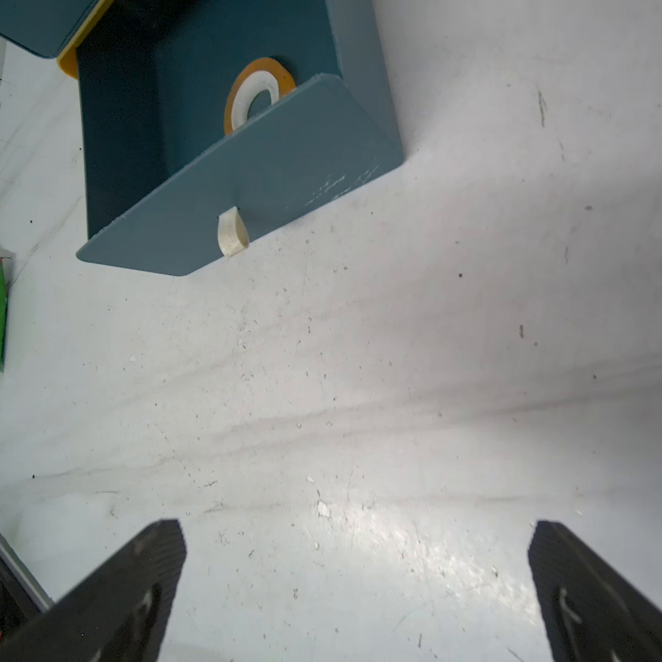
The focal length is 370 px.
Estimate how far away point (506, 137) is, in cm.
15.9
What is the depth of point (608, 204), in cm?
13.8
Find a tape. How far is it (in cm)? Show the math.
Pixel: (265, 76)
Endpoints: (225, 110), (284, 67)
Apparent size = sqrt((284 - 225)^2 + (110 - 67)^2) = 73 px
Physical size: about 4.7 cm
Depth = focal length * physical size / apparent size = 370 * 4.7 / 73 = 23.8 cm
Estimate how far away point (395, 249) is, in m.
0.183
